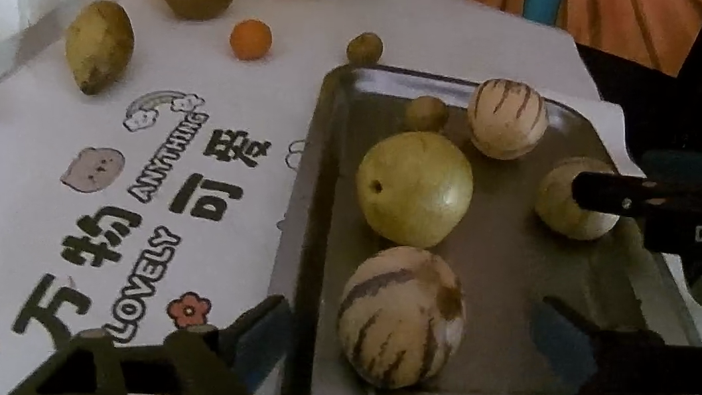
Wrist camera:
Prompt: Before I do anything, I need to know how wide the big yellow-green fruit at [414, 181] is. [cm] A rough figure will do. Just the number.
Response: 5

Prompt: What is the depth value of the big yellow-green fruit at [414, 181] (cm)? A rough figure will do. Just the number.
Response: 21

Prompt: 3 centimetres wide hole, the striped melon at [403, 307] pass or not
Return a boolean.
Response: false

